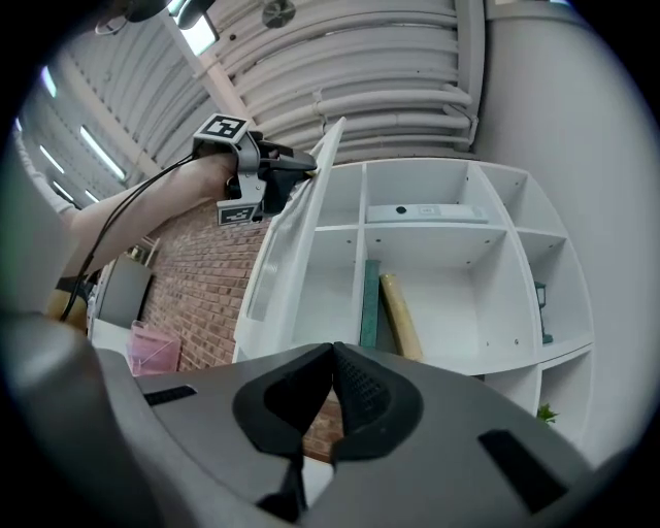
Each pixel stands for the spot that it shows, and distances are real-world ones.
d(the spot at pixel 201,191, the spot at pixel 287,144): 120.6 centimetres
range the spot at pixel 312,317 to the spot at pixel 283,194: 46.4 centimetres
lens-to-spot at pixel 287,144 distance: 102.8 centimetres
